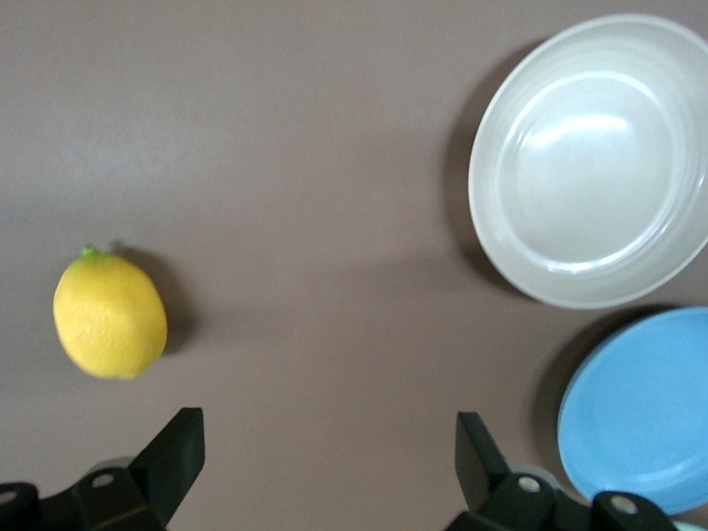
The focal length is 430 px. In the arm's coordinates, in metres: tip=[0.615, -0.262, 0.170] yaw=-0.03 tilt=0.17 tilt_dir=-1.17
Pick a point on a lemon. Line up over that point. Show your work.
Lemon: pixel (108, 310)
Going straight down, the gripper lands at: (328, 297)
Error right in the image ~ -0.137 m
Error up in the image ~ 0.014 m (measured in the arm's xy plane; from this camera angle, the point appears below the landing spot)
Image right, in the arm's axes = (cos(yaw), sin(yaw)) = (cos(-0.03), sin(-0.03)) = (1.000, -0.030)
Image up, in the arm's axes = (-sin(yaw), cos(yaw)) = (0.030, 1.000)
Move = error right * image right + error up * image up = -0.137 * (1.000, -0.030) + 0.014 * (0.030, 1.000) = (-0.137, 0.018) m
Goal = tip + move = (0.615, -0.262) + (-0.137, 0.018) = (0.478, -0.244) m
Distance to move = sqrt((-0.137)**2 + 0.018**2) = 0.138 m
Already lined up (within 0.02 m)? 0.138 >= 0.02, so no
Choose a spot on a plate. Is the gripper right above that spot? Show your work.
Plate: pixel (589, 168)
Going straight down, the gripper lands at: (328, 297)
Error right in the image ~ 0.194 m
Error up in the image ~ 0.095 m
Image right, in the arm's axes = (cos(yaw), sin(yaw)) = (cos(-0.03), sin(-0.03)) = (1.000, -0.030)
Image up, in the arm's axes = (-sin(yaw), cos(yaw)) = (0.030, 1.000)
Move = error right * image right + error up * image up = 0.194 * (1.000, -0.030) + 0.095 * (0.030, 1.000) = (0.197, 0.089) m
Goal = tip + move = (0.615, -0.262) + (0.197, 0.089) = (0.812, -0.173) m
Distance to move = sqrt(0.197**2 + 0.089**2) = 0.216 m
Lined up (within 0.02 m)? 0.216 >= 0.02, so no
